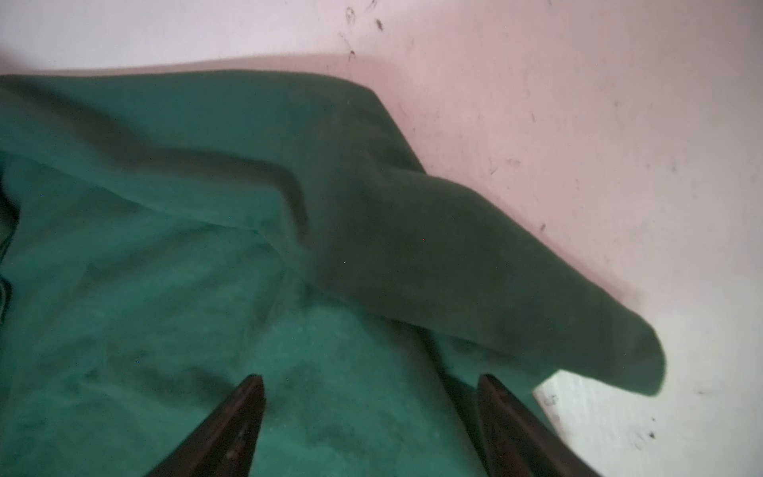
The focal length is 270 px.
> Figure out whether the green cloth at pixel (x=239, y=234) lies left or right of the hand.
left
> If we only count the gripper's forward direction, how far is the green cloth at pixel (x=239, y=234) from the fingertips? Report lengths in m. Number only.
0.066
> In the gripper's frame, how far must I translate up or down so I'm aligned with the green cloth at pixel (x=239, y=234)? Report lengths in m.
up 0.026
